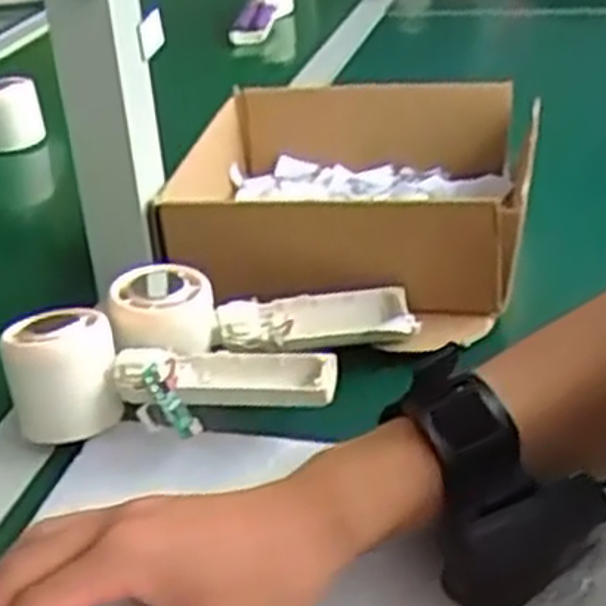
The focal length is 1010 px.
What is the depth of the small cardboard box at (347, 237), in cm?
66.4
